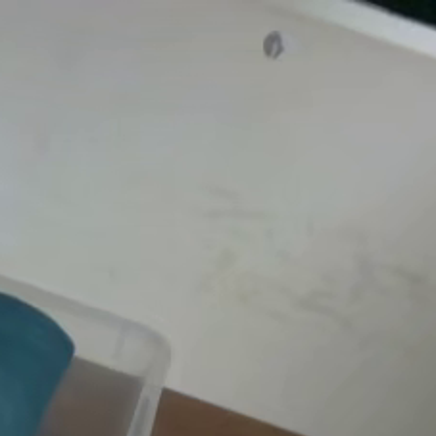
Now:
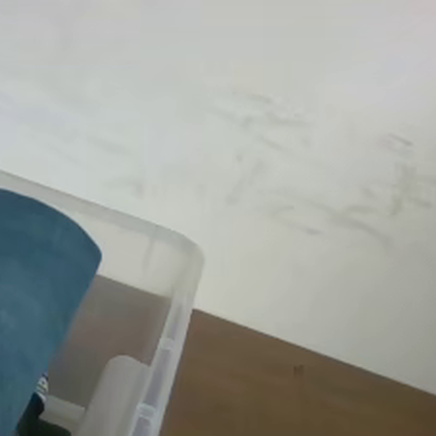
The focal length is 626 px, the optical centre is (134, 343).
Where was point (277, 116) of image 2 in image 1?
[241, 209]
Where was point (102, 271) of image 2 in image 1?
[77, 357]
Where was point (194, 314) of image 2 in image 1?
[165, 399]
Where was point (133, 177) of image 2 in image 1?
[106, 265]
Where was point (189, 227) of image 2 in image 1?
[160, 312]
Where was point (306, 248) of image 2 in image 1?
[273, 332]
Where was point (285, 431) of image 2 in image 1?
out of view
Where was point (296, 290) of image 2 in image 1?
[265, 372]
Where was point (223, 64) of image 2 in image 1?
[190, 162]
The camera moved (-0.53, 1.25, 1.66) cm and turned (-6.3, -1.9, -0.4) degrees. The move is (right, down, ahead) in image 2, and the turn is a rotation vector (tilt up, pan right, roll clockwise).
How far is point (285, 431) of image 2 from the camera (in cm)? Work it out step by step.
Same point in image 1: out of view, so can't triangulate
Depth by eye ≈ 48.5 cm
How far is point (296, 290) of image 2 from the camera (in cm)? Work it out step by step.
Same point in image 1: (265, 372)
Lens distortion: small
With the camera's turn undone = (265, 372) rotated by (6.3, 1.9, 0.4) degrees = (287, 304)
Disparity in y = 304 - 290 = 14 px
Pixels from centre = 304 - 343 = -39 px
Depth = (focal length × move down - pixels from centre × move ahead) / disparity = (626 × 1.25 - (-39) × 1.66) / 14 = (782.5 - (-64.74)) / 14 = 847.24 / 14 = 60.5 cm
